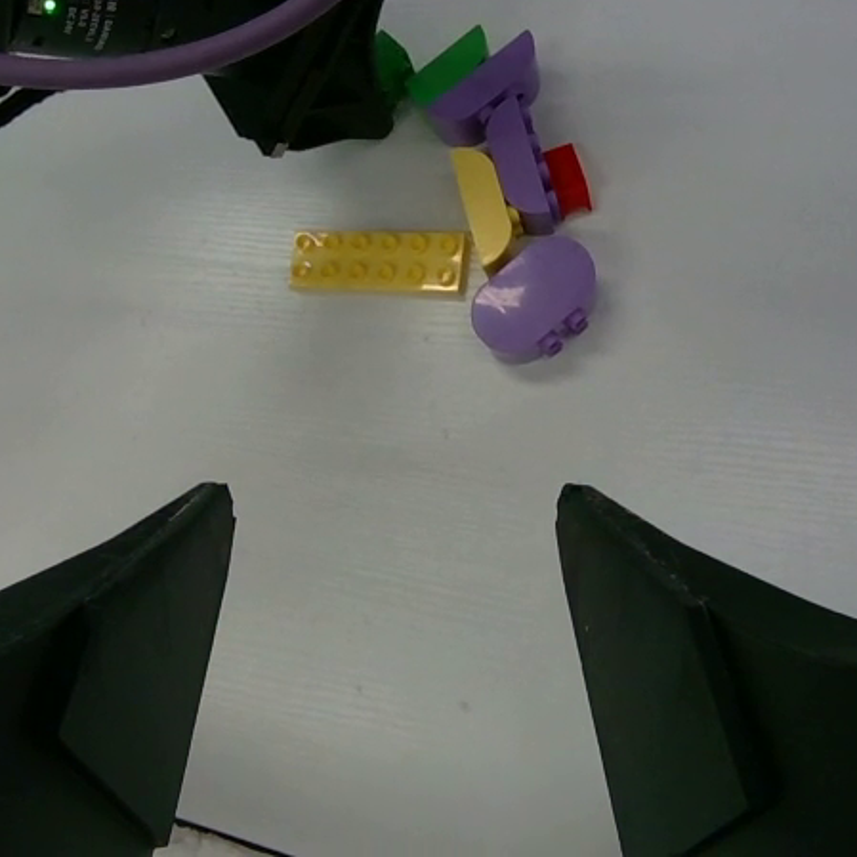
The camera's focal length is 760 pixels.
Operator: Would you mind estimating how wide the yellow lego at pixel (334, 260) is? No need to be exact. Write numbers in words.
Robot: three centimetres
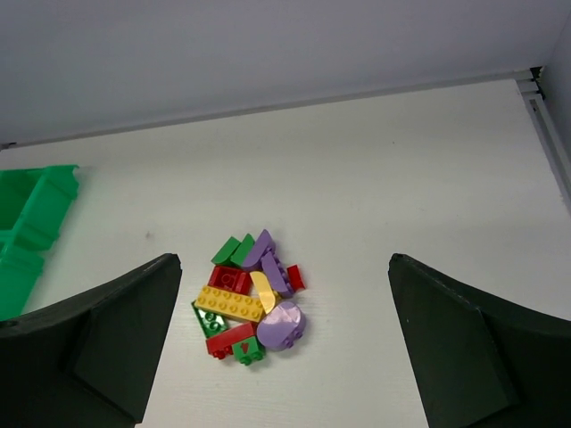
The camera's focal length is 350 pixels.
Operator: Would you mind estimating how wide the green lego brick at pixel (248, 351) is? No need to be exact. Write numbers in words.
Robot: four centimetres
